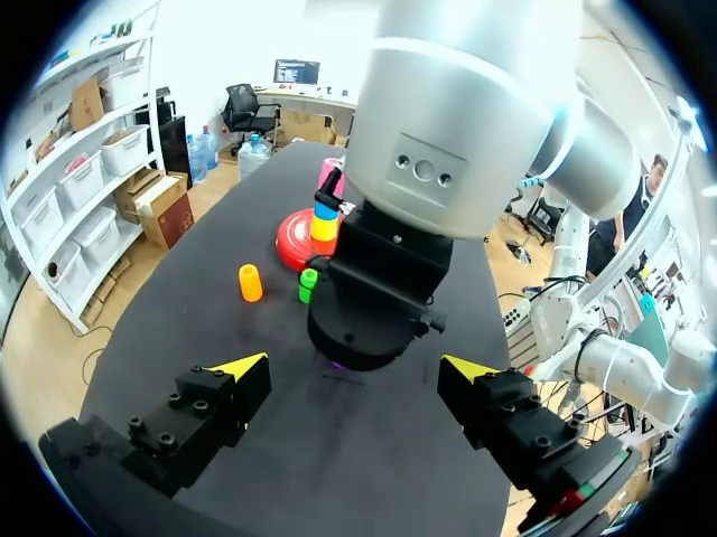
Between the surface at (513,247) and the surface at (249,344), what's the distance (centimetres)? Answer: approx. 256.7 cm
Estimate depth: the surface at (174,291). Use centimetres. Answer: approx. 30.6 cm
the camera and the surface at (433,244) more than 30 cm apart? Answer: nope
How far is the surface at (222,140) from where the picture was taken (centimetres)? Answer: approx. 220.5 cm
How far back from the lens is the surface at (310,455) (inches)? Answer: approx. 8.3 in
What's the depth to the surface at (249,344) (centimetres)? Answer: approx. 29.1 cm
